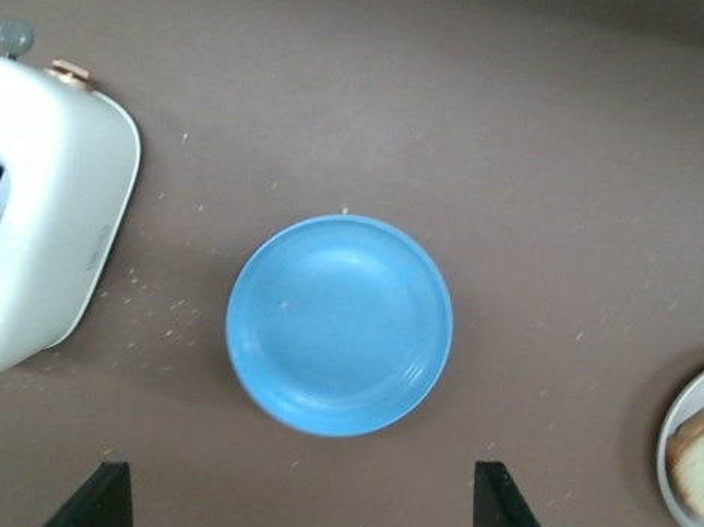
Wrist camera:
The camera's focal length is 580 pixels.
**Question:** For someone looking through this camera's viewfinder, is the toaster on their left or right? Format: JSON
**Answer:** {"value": "left"}

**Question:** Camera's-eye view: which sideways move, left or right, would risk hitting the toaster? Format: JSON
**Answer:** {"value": "left"}

